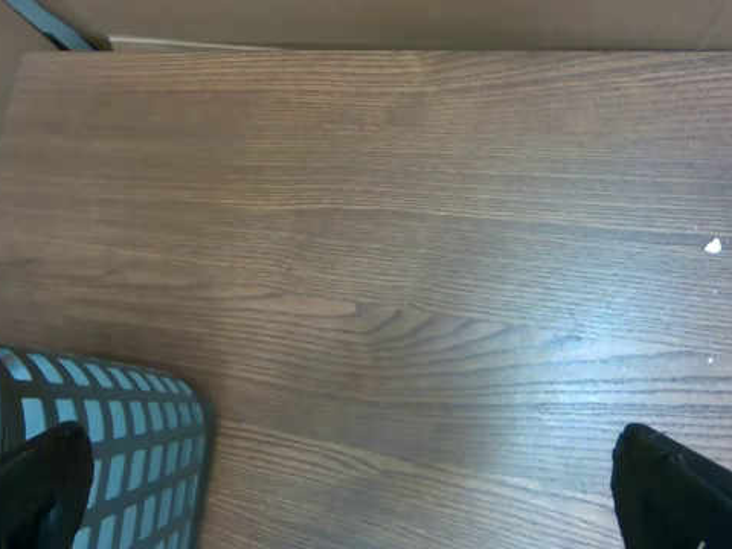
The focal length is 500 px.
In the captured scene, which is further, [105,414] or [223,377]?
[223,377]

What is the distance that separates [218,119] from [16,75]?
0.958ft

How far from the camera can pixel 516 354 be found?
41.2 centimetres

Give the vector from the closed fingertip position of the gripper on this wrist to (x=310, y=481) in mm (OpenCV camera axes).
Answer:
(-43, 144, 327)

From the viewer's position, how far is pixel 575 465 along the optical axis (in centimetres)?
38.7

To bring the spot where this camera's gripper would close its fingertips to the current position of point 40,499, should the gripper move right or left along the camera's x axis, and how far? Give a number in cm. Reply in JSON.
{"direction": "left", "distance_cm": 4.6}

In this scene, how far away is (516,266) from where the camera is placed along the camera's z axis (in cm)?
42.7

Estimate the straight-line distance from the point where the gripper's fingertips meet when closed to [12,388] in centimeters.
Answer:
20.0

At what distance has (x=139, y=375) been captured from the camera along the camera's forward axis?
1.133 feet

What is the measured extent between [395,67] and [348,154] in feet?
0.326

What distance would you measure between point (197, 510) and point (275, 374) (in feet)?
0.428

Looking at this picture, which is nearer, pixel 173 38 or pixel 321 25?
pixel 321 25

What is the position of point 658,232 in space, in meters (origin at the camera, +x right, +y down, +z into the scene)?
(0.237, -0.034, 0.411)

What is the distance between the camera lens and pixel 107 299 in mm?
497

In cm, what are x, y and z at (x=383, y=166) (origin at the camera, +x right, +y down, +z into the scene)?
(1.6, -10.1, 46.9)

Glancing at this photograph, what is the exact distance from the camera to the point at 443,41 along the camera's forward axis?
0.485 meters

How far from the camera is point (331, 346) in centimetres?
44.3

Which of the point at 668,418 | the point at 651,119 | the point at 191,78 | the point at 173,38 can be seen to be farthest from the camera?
the point at 173,38

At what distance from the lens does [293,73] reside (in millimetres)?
509

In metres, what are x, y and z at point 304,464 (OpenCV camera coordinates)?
(-0.054, 0.165, 0.426)

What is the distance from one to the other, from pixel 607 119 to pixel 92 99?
541 millimetres

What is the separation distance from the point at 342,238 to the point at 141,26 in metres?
0.364

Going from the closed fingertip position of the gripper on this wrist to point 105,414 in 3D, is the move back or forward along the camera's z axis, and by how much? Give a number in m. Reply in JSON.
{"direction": "forward", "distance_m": 0.184}

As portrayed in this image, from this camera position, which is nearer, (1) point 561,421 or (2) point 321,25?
(1) point 561,421

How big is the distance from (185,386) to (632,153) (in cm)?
42.5

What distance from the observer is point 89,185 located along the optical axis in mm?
531

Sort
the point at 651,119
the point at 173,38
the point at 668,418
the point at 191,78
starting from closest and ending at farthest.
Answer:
1. the point at 668,418
2. the point at 651,119
3. the point at 191,78
4. the point at 173,38
